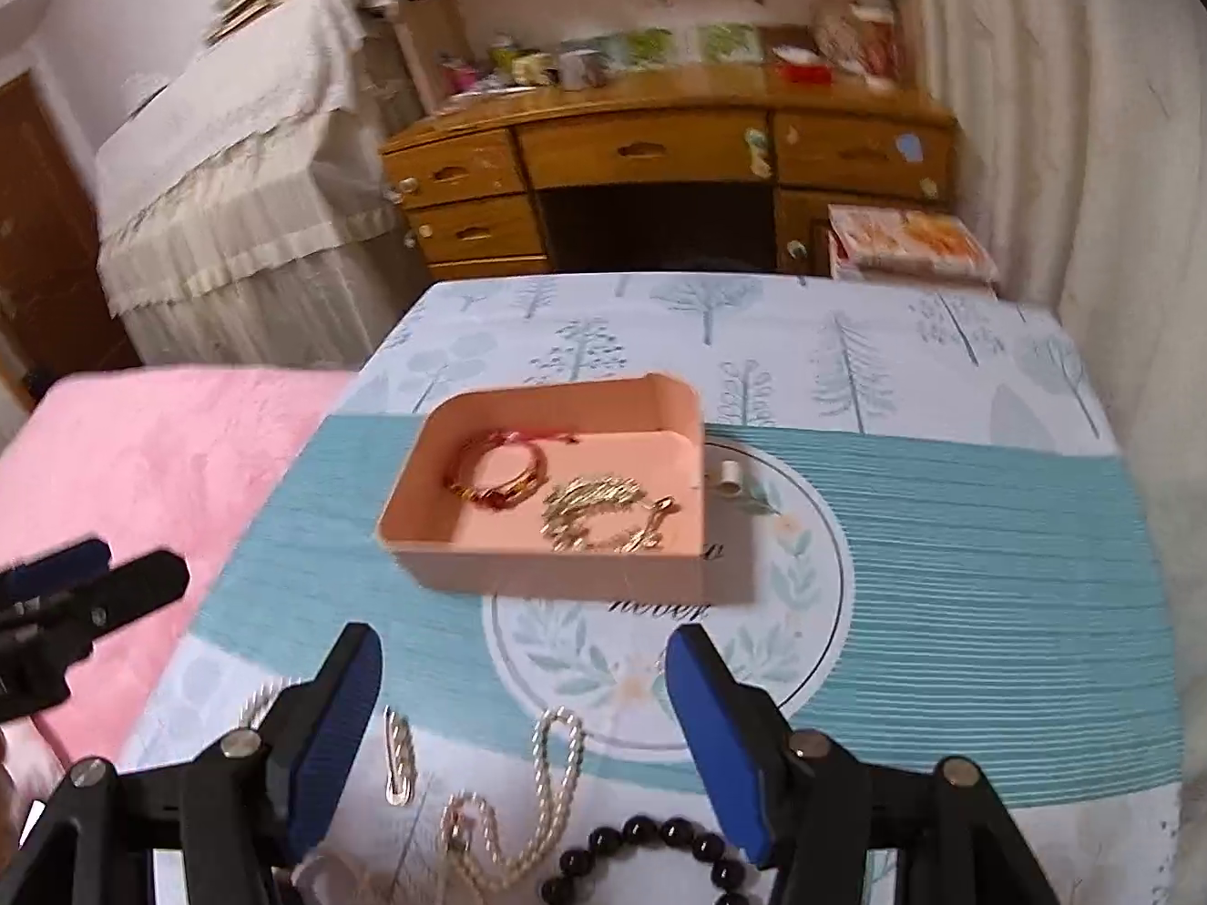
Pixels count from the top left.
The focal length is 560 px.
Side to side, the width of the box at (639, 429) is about 7 inches.
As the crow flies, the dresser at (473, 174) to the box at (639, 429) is 38 inches.
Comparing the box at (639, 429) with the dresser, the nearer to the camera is the box.
